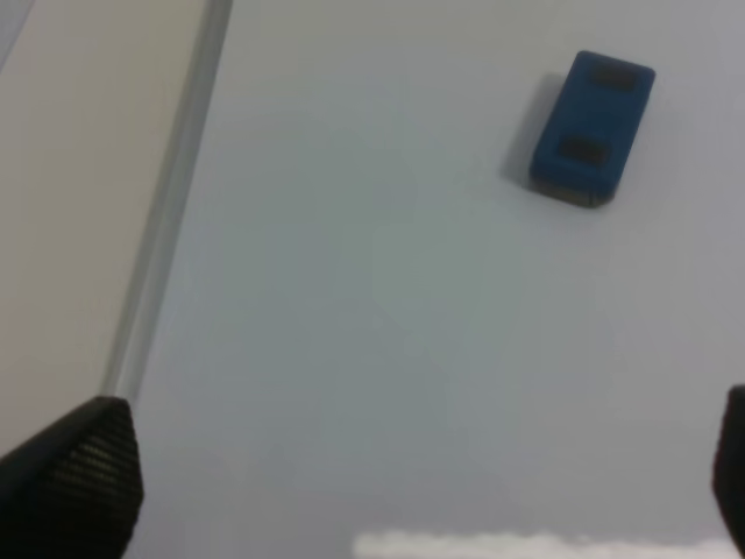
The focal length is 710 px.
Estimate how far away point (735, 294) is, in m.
0.43
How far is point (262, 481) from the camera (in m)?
0.38
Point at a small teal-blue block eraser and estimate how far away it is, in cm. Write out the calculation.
Pixel: (593, 127)
Edges: (550, 113), (633, 142)
Apparent size = sqrt((633 - 550)**2 + (142 - 113)**2) = 88 px
Real size ~ 5.3 cm
Distance = focal length * real size / apparent size = 710 * 5.3 / 88 = 42.8 cm
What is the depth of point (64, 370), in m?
0.42
